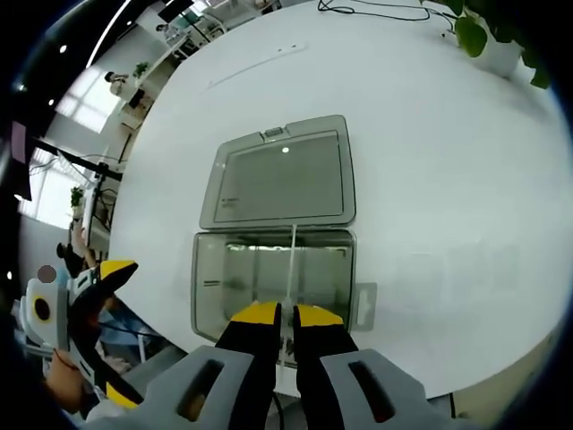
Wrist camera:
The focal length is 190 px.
Operator: Range to point 196,312?
Robot: 6.7 inches
Operator: I'd like the distance from the camera to point 269,90.
Robot: 10.4 inches
Operator: What is the distance between the camera and point 201,315?
Robot: 6.8 inches
Operator: Distance between point 249,243 and point 262,307 please
Robot: 4.5 inches
Operator: Between point 269,90 and point 269,107, how far is it?
Robot: 1.8 inches
